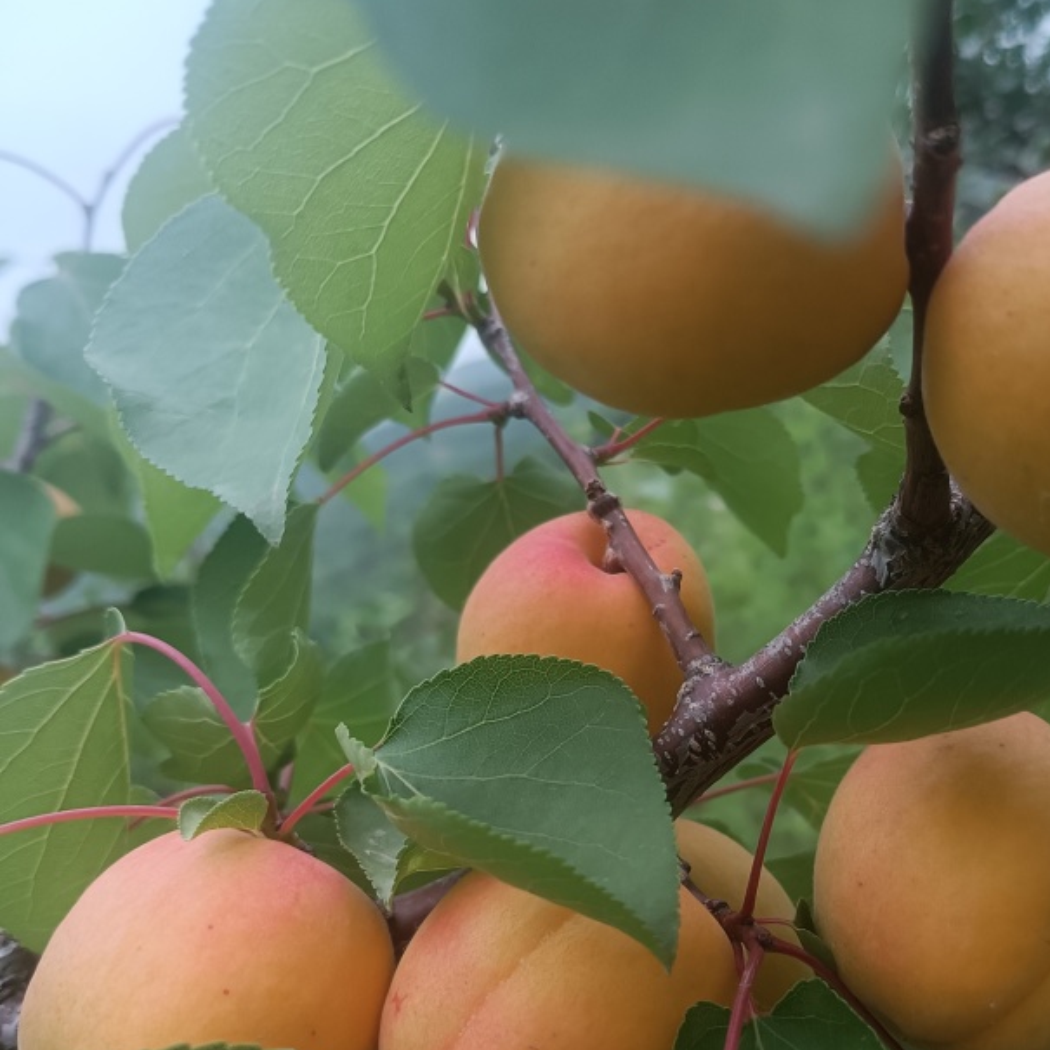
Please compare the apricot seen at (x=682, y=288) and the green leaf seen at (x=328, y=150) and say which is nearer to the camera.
apricot
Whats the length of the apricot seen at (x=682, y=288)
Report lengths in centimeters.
4.5
